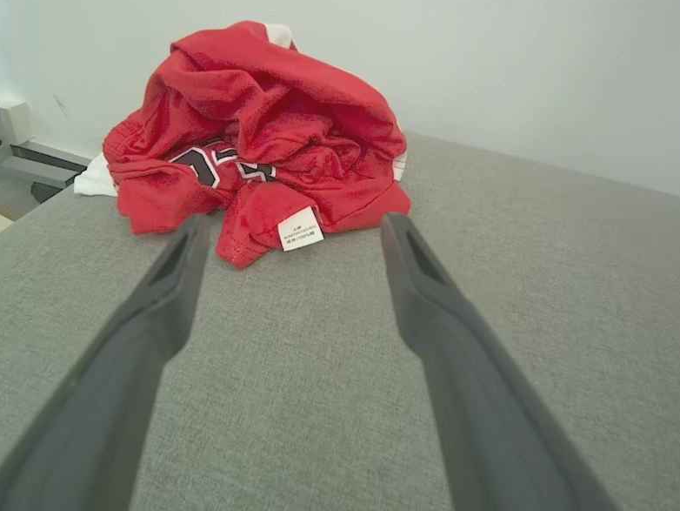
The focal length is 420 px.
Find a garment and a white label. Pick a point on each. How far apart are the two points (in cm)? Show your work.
Garment: pixel (260, 135), depth ≈ 28.7 cm
White label: pixel (299, 229), depth ≈ 27.0 cm
Difference in the image plane ≈ 6.9 cm
Depth difference = 28.7 - 27.0 = 1.7 cm
Total distance = √(difference in the image plane² + depth difference²) = √(6.9² + 1.7²) = 7.1 cm
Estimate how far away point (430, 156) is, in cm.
42.6
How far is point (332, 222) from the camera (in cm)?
29.4
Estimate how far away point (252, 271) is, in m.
0.273
